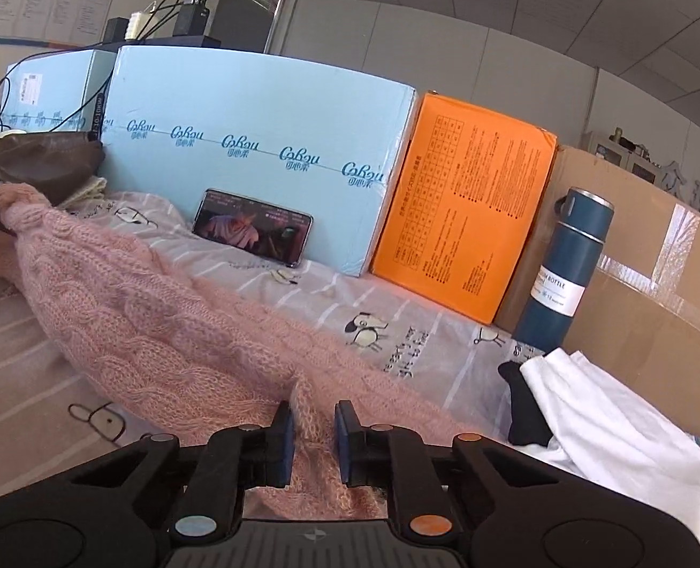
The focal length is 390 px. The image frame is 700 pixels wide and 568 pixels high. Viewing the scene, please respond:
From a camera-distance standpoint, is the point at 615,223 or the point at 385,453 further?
the point at 615,223

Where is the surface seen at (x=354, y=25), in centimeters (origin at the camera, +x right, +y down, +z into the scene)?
(11.2, -282.9, 371.1)

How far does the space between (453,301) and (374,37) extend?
13.510ft

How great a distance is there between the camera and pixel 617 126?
308.5 cm

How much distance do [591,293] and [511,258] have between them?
12.4 centimetres

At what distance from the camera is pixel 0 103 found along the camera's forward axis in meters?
0.642

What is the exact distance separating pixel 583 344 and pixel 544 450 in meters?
0.302

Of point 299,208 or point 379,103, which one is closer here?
point 379,103

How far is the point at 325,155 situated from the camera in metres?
0.512

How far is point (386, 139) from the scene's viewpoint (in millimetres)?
498

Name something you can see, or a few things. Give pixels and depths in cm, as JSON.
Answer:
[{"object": "blue bottle", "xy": [566, 269], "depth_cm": 41.7}, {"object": "light blue box", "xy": [261, 119], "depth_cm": 50.5}, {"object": "phone", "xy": [253, 226], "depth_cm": 52.8}, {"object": "orange box", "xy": [464, 204], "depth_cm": 52.9}]

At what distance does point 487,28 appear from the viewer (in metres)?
3.329

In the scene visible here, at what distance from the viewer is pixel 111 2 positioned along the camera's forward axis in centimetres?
185.5

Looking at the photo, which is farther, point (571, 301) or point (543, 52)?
point (543, 52)

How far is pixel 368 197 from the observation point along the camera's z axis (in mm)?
523

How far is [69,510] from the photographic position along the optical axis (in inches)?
1.82

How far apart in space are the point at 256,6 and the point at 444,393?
14.290 feet

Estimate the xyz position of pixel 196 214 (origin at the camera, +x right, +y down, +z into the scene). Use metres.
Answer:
(-0.223, -0.106, 0.550)
